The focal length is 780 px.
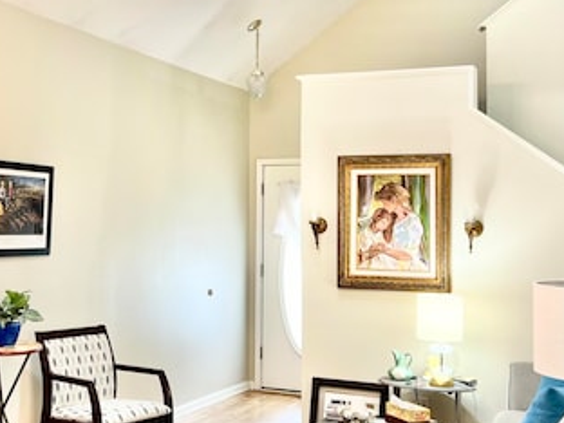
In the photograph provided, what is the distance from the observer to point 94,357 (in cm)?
500

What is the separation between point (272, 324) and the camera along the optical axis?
7503 mm

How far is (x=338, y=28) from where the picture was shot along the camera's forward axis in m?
7.21

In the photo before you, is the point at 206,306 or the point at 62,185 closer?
the point at 62,185

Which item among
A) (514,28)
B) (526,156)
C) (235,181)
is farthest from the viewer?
(235,181)

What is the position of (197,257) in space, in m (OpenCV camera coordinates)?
(-0.72, 0.40, 6.69)

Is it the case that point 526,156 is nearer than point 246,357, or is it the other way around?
point 526,156

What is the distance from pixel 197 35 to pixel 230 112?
48.6 inches

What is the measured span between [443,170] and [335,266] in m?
1.00

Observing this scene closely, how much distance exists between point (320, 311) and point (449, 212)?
3.71 feet

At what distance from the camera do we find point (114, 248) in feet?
18.3

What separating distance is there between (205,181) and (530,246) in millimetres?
2908

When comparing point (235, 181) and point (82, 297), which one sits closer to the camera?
point (82, 297)

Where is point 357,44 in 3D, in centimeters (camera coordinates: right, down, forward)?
(68, -152, 713)

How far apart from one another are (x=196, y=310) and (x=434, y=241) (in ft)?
7.71

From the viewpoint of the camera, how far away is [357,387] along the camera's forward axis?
14.5 ft

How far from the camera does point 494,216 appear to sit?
507cm

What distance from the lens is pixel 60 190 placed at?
16.6 feet

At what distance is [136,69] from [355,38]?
2253mm

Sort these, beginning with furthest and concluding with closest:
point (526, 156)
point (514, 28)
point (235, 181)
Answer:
1. point (235, 181)
2. point (514, 28)
3. point (526, 156)

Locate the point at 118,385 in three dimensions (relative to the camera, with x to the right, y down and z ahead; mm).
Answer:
(-1191, 1268, 5652)

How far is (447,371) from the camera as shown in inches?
197

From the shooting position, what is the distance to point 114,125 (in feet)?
18.3
